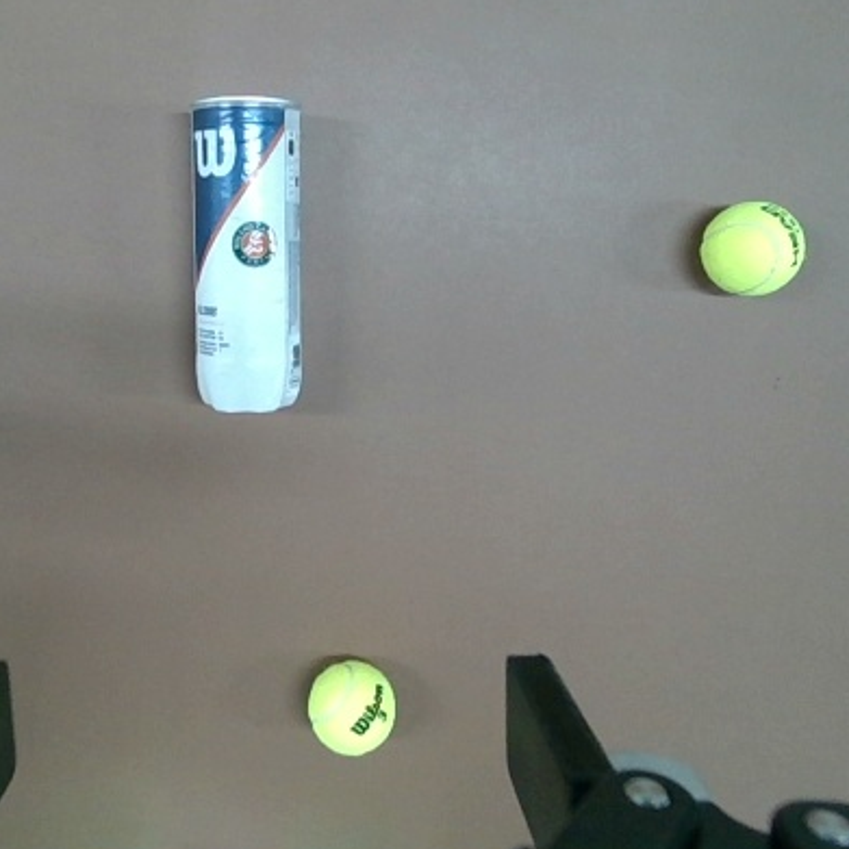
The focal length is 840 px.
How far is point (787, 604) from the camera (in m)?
0.679
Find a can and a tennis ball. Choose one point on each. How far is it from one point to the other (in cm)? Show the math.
Can: at (246, 137), depth ~ 54.0 cm
Tennis ball: at (752, 242), depth ~ 57.3 cm
Gap in the image plane ~ 35.0 cm
Depth gap = 57.3 - 54.0 = 3.3 cm
Total distance = sqrt(gap in the image plane**2 + depth gap**2) = sqrt(35.0**2 + 3.3**2) = 35.2 cm
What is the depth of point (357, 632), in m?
0.679
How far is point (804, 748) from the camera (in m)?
0.701
